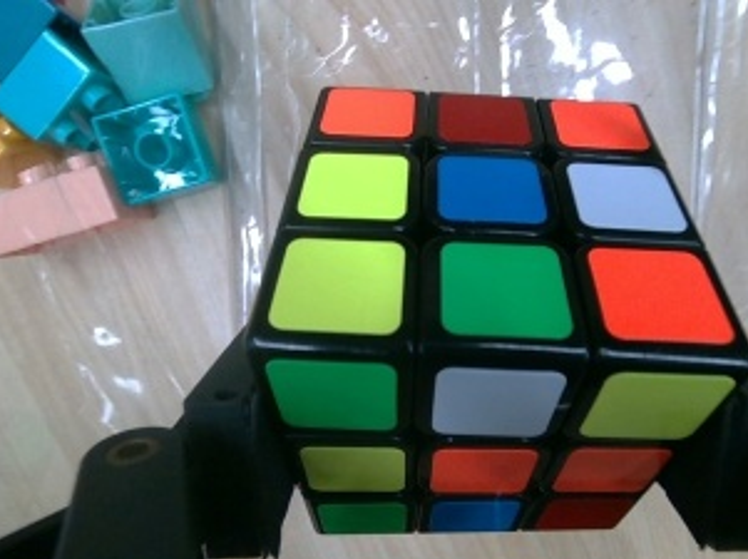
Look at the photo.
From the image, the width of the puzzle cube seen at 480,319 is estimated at sixty millimetres.
